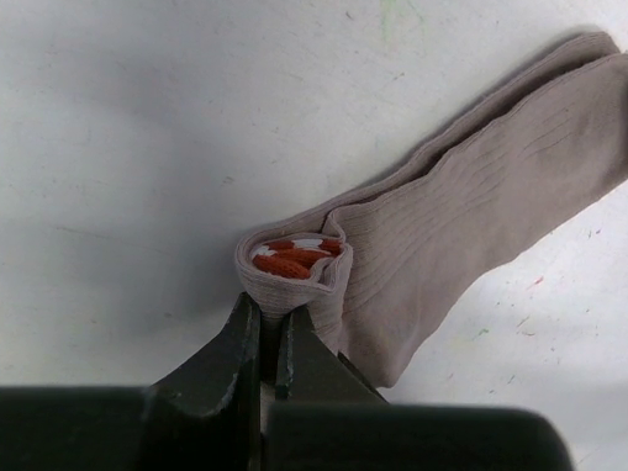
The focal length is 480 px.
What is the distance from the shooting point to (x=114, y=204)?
12.7cm

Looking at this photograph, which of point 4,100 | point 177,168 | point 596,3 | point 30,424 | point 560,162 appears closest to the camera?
point 30,424

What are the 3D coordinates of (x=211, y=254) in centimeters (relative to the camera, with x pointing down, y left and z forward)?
(0.6, 3.2, 14.9)

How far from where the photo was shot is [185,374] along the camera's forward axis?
0.083 metres

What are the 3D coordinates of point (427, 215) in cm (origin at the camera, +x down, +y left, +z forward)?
(-0.7, -4.2, 18.0)

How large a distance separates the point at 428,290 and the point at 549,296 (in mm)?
105

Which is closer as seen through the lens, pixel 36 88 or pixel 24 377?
pixel 36 88

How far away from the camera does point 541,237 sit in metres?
0.224

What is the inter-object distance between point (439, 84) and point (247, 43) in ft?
0.222

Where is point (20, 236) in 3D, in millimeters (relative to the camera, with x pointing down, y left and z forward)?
(0, 74, 119)

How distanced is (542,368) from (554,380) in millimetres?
30

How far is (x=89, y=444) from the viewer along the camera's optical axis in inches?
1.20

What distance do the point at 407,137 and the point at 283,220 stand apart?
50 mm

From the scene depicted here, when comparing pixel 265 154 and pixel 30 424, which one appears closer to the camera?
pixel 30 424

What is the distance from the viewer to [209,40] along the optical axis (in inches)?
4.65

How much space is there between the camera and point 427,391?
256 mm

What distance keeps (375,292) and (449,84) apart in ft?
0.257

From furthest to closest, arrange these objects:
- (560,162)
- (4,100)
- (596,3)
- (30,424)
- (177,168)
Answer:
1. (560,162)
2. (596,3)
3. (177,168)
4. (4,100)
5. (30,424)

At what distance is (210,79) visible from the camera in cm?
12.3

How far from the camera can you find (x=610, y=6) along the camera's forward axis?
178 mm

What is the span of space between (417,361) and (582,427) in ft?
0.902

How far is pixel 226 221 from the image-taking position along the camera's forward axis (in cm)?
14.6

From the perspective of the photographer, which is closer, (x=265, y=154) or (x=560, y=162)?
(x=265, y=154)
